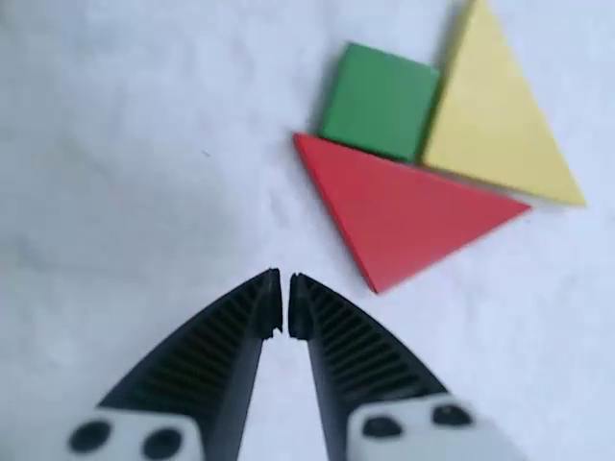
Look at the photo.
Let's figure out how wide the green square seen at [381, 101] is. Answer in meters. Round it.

around 0.04 meters

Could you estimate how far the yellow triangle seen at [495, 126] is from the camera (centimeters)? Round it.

around 16 centimeters

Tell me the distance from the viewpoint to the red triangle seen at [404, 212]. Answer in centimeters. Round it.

around 16 centimeters

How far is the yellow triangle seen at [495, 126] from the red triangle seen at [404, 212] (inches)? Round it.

around 2 inches

